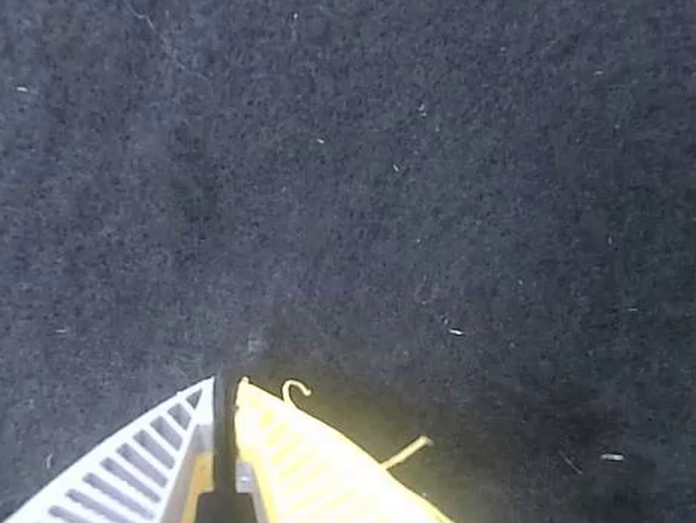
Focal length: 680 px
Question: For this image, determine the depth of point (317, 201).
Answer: Its depth is about 0.135 m.

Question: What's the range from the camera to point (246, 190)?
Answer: Maybe 0.133 m.

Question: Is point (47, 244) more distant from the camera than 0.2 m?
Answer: No

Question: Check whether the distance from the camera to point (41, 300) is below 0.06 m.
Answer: No

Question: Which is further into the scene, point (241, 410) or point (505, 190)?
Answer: Probably point (505, 190).

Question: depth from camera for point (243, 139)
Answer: Its depth is about 0.134 m.

